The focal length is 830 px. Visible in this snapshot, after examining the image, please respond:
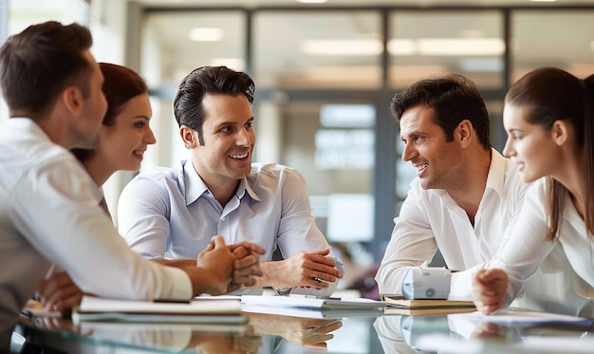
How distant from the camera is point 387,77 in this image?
24.9 ft

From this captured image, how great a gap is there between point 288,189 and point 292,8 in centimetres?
482

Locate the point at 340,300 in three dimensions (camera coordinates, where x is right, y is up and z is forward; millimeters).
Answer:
(114, -326, 2195)

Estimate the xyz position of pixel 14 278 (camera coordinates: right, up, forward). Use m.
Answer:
(-0.59, -0.21, 1.74)

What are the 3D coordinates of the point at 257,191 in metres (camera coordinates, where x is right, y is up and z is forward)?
(-0.15, -0.05, 3.17)

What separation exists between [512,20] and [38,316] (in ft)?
21.4

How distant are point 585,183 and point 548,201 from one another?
14cm

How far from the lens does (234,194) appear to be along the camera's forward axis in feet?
10.3

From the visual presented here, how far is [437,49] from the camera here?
7.61 metres

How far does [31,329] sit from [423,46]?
6367 mm

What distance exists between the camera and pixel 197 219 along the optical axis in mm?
3070

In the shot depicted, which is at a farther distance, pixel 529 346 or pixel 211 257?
pixel 211 257

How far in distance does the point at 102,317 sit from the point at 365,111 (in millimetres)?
6183

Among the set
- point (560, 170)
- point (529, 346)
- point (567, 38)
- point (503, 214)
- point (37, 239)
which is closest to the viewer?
point (529, 346)

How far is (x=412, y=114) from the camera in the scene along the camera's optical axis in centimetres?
321

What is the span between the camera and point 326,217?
7785 mm

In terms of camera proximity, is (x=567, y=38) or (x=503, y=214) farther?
(x=567, y=38)

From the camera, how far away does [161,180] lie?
121 inches

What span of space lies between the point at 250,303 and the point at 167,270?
54 cm

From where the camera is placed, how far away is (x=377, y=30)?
25.2 feet

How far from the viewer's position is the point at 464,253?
3.10 meters

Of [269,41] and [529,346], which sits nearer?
[529,346]

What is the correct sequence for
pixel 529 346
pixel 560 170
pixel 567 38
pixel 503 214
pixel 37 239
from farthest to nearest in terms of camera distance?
pixel 567 38 > pixel 503 214 > pixel 560 170 > pixel 37 239 > pixel 529 346
